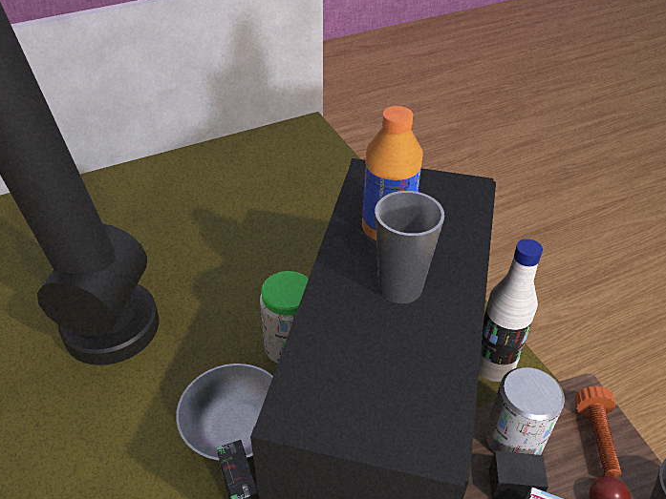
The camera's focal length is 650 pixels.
**Determine whether the ball at [610, 495] is positioned farther from the camera than pixel [198, 219]. Return a boolean.**
false

**Determine whether the cup at [405, 249] is positioned farther from the camera than pixel [225, 455]. Return a boolean.**
false

**Determine whether pixel [272, 288] is positioned farther from the camera than pixel [42, 260]. Return a boolean.**
false

**Determine whether the bottle at [510, 313] is positioned farther from the camera than pixel [397, 274]. Return a boolean.**
true

**Determine whether pixel [464, 76] is positioned farther from the camera than pixel [56, 270]. Return a boolean.**
true

**What's the camera depth reading for the can at [524, 411], in inches?**
29.5 inches or so.

